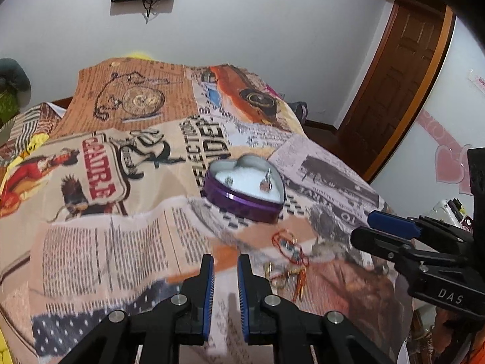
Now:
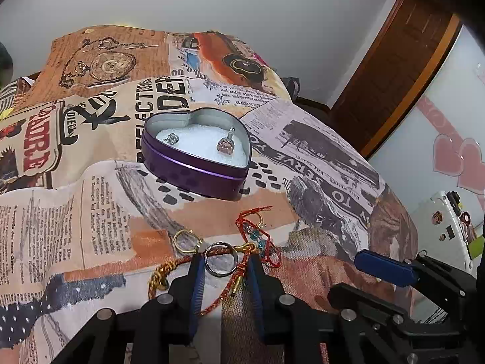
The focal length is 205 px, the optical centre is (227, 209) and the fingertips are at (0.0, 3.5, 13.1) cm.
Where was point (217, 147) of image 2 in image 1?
[260, 186]
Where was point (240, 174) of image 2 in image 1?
[279, 207]
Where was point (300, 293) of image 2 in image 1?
[321, 284]
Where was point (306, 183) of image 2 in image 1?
[321, 209]
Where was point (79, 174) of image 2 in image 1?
[154, 205]
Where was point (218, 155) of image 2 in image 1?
[261, 193]
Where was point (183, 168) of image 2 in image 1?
[241, 203]
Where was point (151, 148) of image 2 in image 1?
[216, 189]
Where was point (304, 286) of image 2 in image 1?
[324, 279]
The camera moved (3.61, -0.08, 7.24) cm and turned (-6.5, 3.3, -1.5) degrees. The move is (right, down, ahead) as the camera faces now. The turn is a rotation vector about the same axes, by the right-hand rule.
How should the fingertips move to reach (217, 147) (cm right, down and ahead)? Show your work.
Match in image 1: (260, 186)
Lens distortion: small
Corrected for the turn = (260, 186) rotated by (6.5, -3.3, 1.5) degrees = (249, 163)
Disparity in x = 249 − 217 = 32 px
Pixels from centre = 249 − 227 = 22 px
Depth = (focal length × move right − pixels from centre × move ahead) ÷ disparity = (205 × 3.61 − 22 × 7.24) ÷ 32 = (740.05 − 159.28) ÷ 32 = 580.77 ÷ 32 = 18.1 cm
Right of the camera ≈ -0.8 cm
Down from the camera ≈ -5.7 cm
Offset = (right, down, depth) − fingertips = (-0.8, -5.7, 18.1) − (0.0, 3.5, 13.1) = (-0.8, -9.2, 5.0) cm
Between the fingers? no
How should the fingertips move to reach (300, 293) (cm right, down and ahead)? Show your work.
Match in image 1: (321, 284)
Lens distortion: too large to triangulate
Depth ≈ 12.0 cm
Right of the camera ≈ 4.8 cm
Down from the camera ≈ 5.5 cm
Offset = (right, down, depth) − fingertips = (4.8, 5.5, 12.0) − (0.0, 3.5, 13.1) = (4.8, 2.0, -1.1) cm
Between the fingers? maybe
